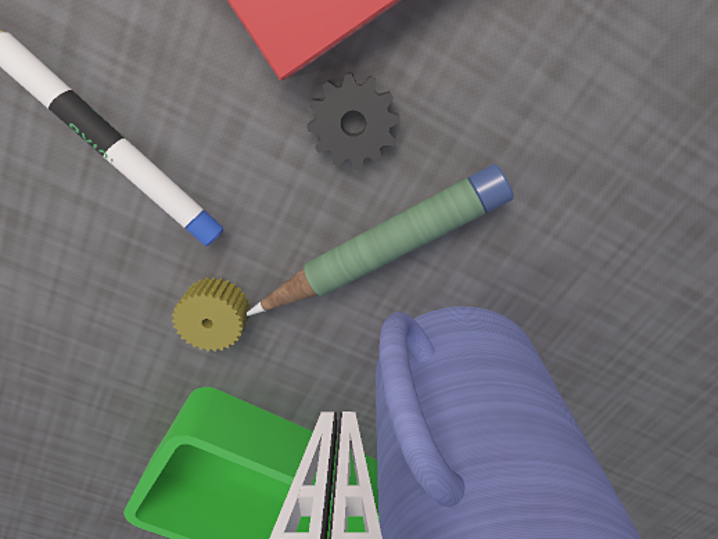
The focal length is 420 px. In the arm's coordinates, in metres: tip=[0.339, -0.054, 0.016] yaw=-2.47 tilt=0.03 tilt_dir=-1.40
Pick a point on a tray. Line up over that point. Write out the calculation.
Tray: pixel (222, 488)
Spot straight below the gripper: (350, 264)
Gap right in the picture ~ -0.086 m
Gap up in the picture ~ -0.163 m
Picture right, in the arm's axes = (cos(yaw), sin(yaw)) = (cos(-2.47), sin(-2.47)) = (-0.783, -0.622)
Picture up, in the arm's axes = (-sin(yaw), cos(yaw)) = (0.622, -0.783)
Move = gap right * picture right + gap up * picture up = -0.086 * (-0.783, -0.622) + (-0.163) * (0.622, -0.783) = (-0.034, 0.181) m
Target = tip + move = (0.339, -0.054) + (-0.034, 0.181) = (0.305, 0.127) m
Distance to move = sqrt((-0.034)**2 + 0.181**2) = 0.184 m
Lined up before moving (within 0.02 m)? 0.184 >= 0.02, so no
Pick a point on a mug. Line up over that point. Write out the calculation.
Mug: pixel (492, 451)
Spot straight below the gripper: (350, 264)
Gap right in the picture ~ 0.047 m
Gap up in the picture ~ -0.035 m
Picture right, in the arm's axes = (cos(yaw), sin(yaw)) = (cos(-2.47), sin(-2.47)) = (-0.783, -0.622)
Picture up, in the arm's axes = (-sin(yaw), cos(yaw)) = (0.622, -0.783)
Move = gap right * picture right + gap up * picture up = 0.047 * (-0.783, -0.622) + (-0.035) * (0.622, -0.783) = (-0.059, -0.002) m
Target = tip + move = (0.339, -0.054) + (-0.059, -0.002) = (0.280, -0.056) m
Distance to move = sqrt((-0.059)**2 + (-0.002)**2) = 0.059 m
Lined up before moving (within 0.02 m)? 0.059 >= 0.02, so no
